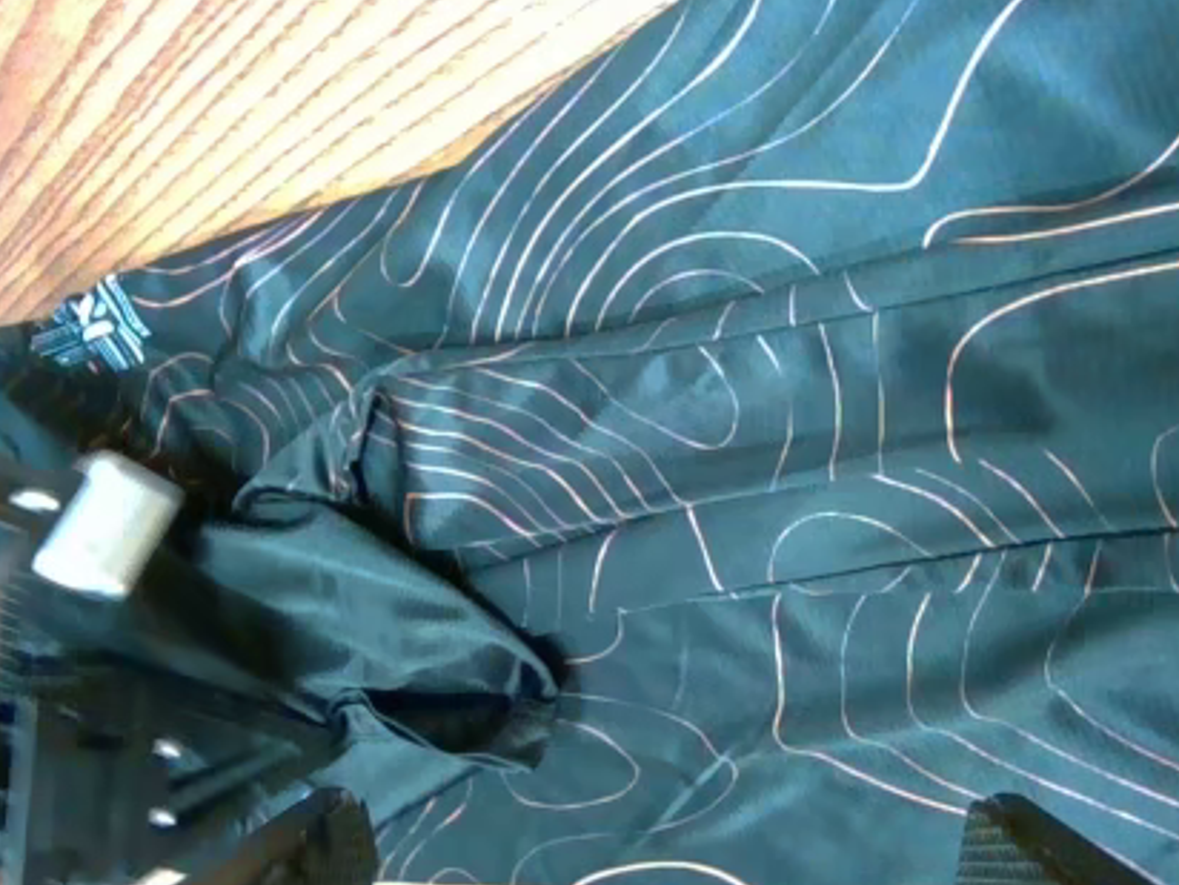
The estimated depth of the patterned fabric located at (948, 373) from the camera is 20.0cm.
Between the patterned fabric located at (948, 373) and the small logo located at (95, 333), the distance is 29.0cm.
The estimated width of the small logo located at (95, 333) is 2.6cm.
